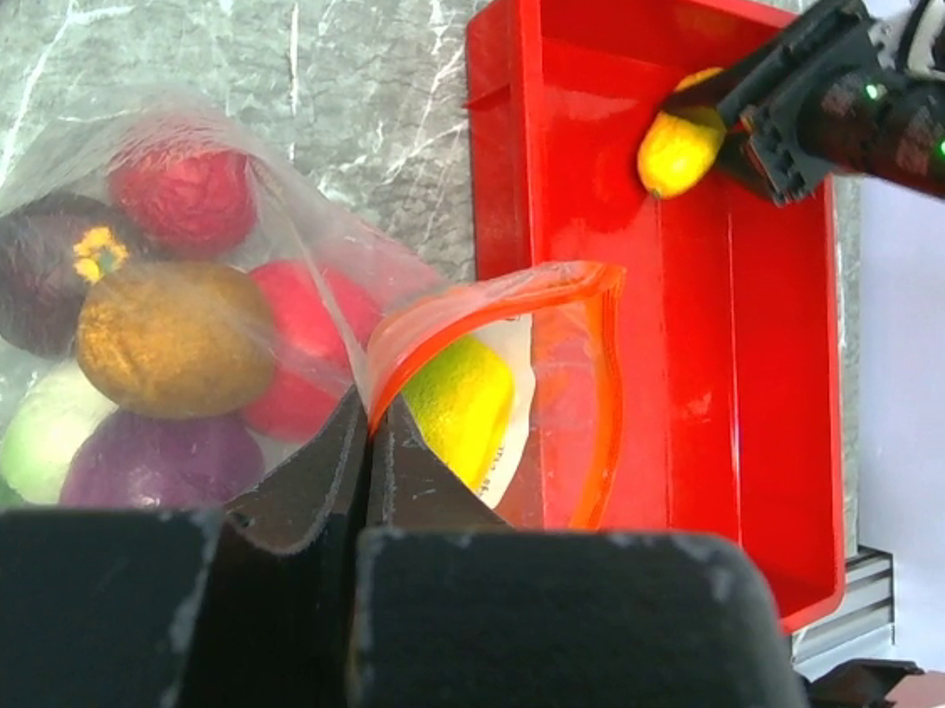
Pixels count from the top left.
Prompt: From this photo, how wide is the yellow-brown round fruit at (175, 336)?
[A] 7.1 cm
[B] 14.7 cm
[C] 3.4 cm
Response: A

Prompt: Guess how far the tray at (593, 34) is from the lens.
[A] 27.8 cm
[B] 67.3 cm
[C] 17.8 cm
[D] 43.2 cm
Response: D

Prompt: I want to know how far the purple fruit at (141, 462) is from the camera.
[A] 22.7 cm
[B] 13.7 cm
[C] 8.3 cm
Response: A

